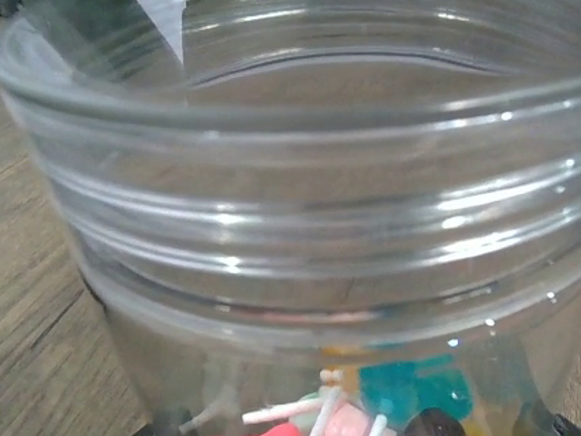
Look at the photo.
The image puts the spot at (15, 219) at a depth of 274 mm.
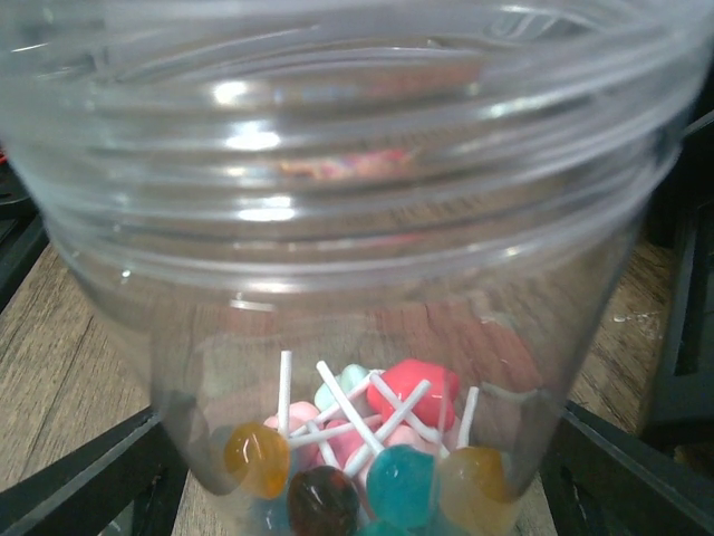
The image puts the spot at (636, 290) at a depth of 175 mm.
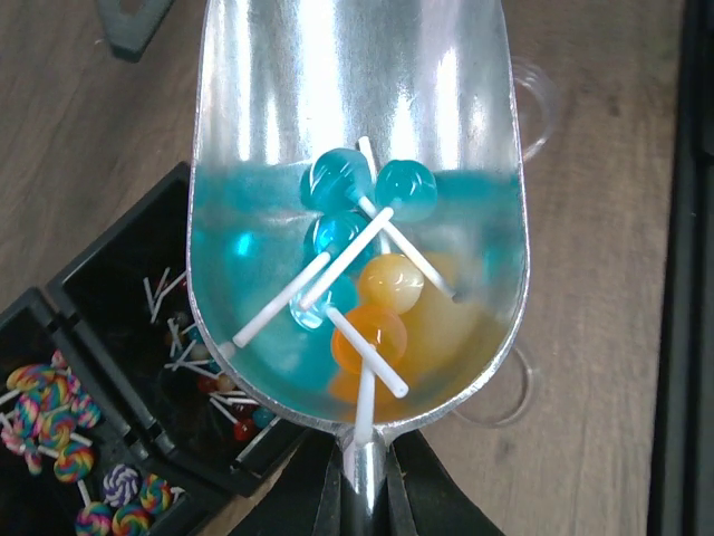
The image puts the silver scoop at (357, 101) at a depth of 113 mm.
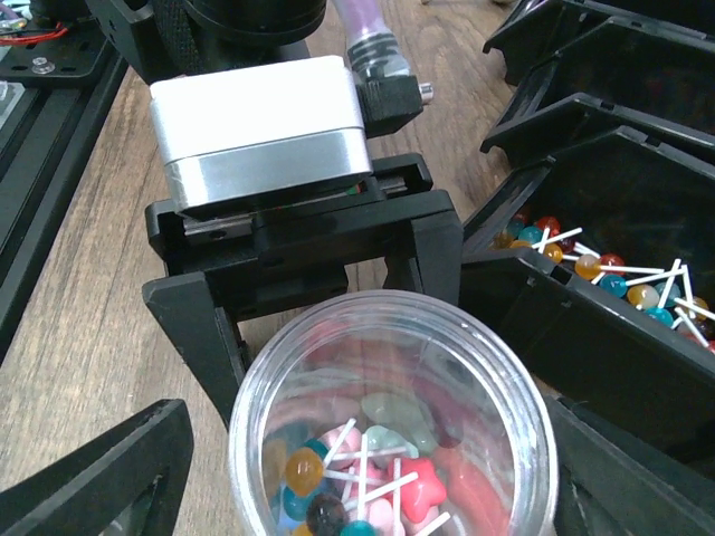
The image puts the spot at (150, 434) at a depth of 80 mm.
